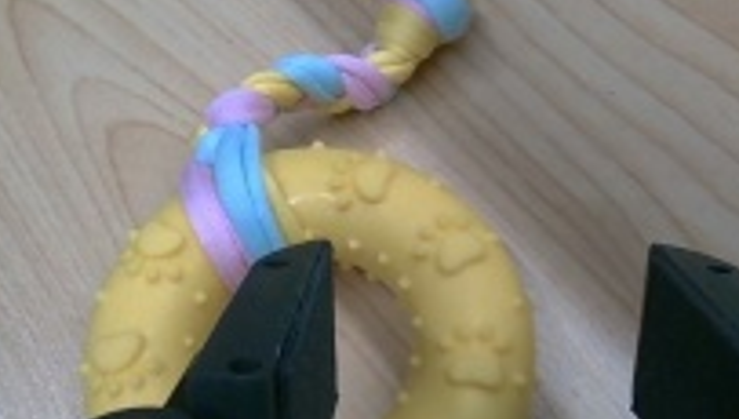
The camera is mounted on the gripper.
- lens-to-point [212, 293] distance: 11.1 cm
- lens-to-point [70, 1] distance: 18.0 cm
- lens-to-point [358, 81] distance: 15.0 cm
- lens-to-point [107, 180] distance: 15.6 cm
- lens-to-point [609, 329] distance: 12.9 cm
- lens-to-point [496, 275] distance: 10.2 cm
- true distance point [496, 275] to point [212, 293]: 3.9 cm
